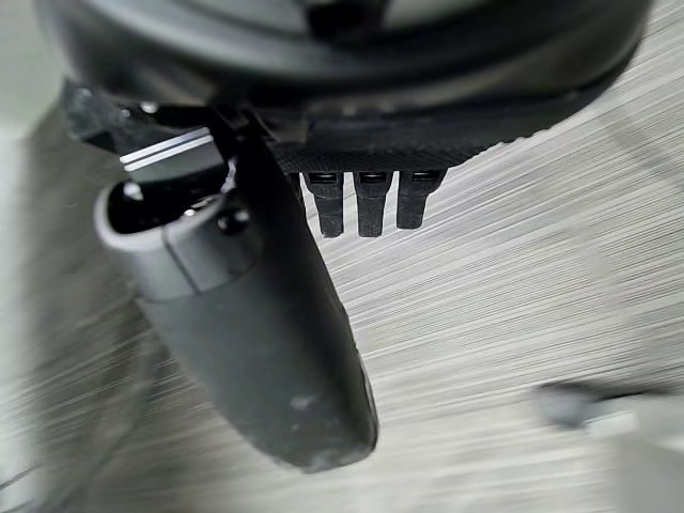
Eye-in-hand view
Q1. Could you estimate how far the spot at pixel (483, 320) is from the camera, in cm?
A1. Looks like 56.6 cm.

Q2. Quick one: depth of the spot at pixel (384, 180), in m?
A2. That's 0.124 m.

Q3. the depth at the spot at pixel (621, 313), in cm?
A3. I'd say 47.7 cm.

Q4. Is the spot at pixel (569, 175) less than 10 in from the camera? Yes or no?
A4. no

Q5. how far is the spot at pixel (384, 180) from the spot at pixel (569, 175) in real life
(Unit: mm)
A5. The distance is about 545 mm.

